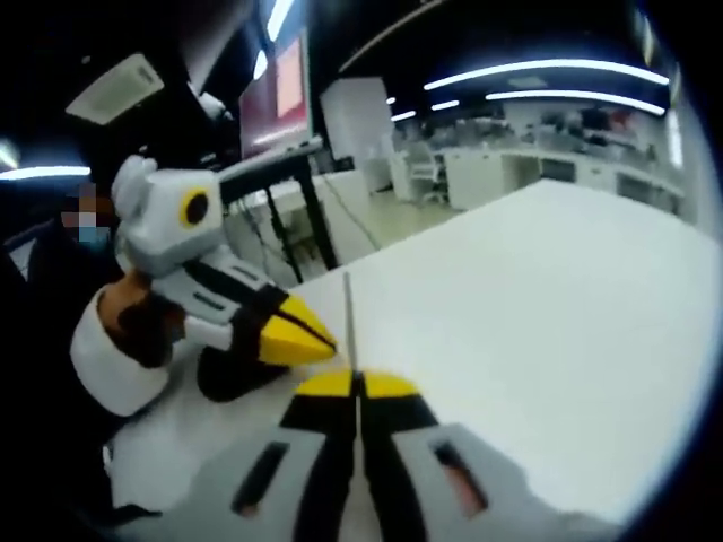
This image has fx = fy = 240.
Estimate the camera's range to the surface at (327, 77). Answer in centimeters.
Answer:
350.6
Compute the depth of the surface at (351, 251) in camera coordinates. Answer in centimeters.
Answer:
194.4
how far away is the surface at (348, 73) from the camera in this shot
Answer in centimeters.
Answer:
338.3
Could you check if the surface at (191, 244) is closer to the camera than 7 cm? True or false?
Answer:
False
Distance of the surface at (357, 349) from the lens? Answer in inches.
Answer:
7.8
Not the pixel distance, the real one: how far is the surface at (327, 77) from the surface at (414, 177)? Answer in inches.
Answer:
112.0
